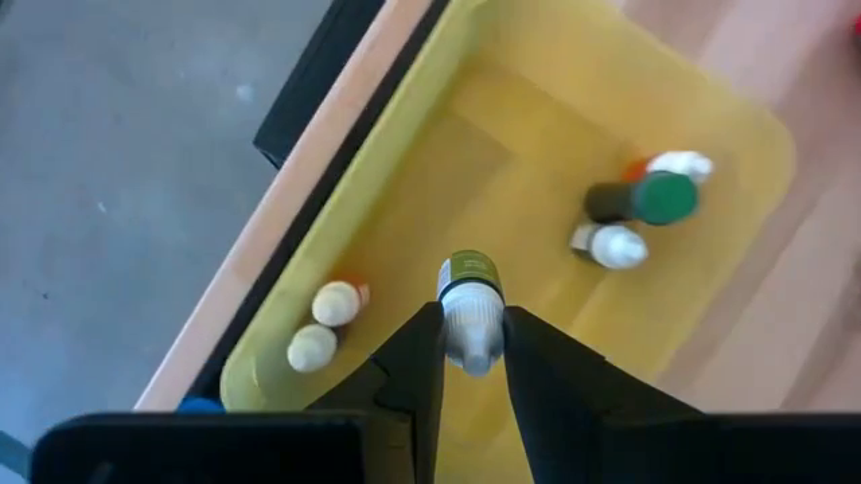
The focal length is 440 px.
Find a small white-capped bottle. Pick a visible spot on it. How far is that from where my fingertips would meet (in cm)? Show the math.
Where the fingertips would meet: pixel (474, 322), depth ~ 11.0 cm
Small white-capped bottle: pixel (608, 244), depth ~ 17.4 cm
Forward = object depth - fingertip depth = 17.4 - 11.0 = 6.4 cm
Right of the fingertips ~ 6.0 cm
Down from the fingertips ~ -2.0 cm
Straight-line distance = sqrt(forward**2 + right**2 + down**2) = sqrt(6.4**2 + 6.0**2 + (-2.0)**2) = 9.0 cm
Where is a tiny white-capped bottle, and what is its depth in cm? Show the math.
Location: (312, 347)
Opposite edges: (304, 372), (319, 325)
Apparent size = sqrt((319 - 304)**2 + (372 - 325)**2) = 49 px
Physical size ~ 1.9 cm
Depth = focal length * physical size / apparent size = 440 * 1.9 / 49 = 17.1 cm
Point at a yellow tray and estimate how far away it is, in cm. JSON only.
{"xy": [545, 94], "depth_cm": 20.7}
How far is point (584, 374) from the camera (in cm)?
6.9
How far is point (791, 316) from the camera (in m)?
0.214
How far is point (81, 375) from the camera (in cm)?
104.7
